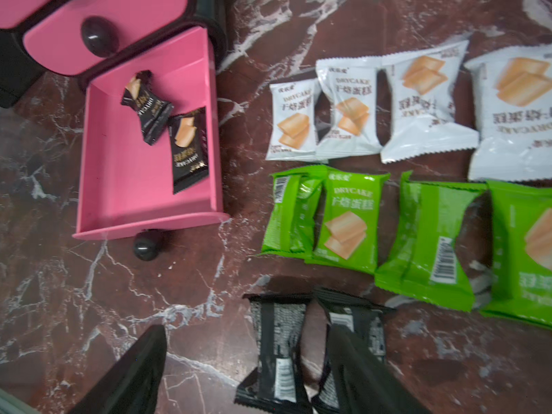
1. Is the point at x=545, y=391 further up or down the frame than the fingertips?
Down.
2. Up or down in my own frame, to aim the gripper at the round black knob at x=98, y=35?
Up.
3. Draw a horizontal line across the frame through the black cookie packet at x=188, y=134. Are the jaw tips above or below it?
Below.
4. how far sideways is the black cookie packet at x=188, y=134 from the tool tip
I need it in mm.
Left 61 mm.
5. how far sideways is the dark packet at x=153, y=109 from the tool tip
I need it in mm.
Left 103 mm.
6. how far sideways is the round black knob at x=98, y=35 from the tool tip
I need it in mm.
Left 132 mm.
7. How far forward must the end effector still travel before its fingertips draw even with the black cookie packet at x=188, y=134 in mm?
180 mm.
